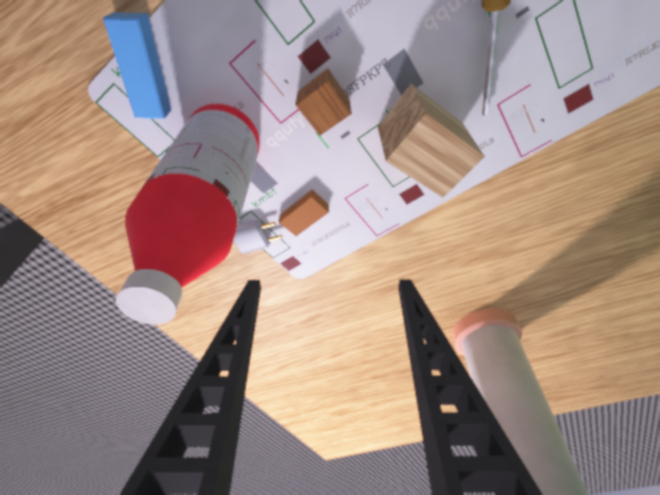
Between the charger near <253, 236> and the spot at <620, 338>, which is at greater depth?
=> spot at <620, 338>
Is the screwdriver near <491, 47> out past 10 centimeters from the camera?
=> Yep.
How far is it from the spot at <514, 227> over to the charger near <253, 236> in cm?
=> 28.8
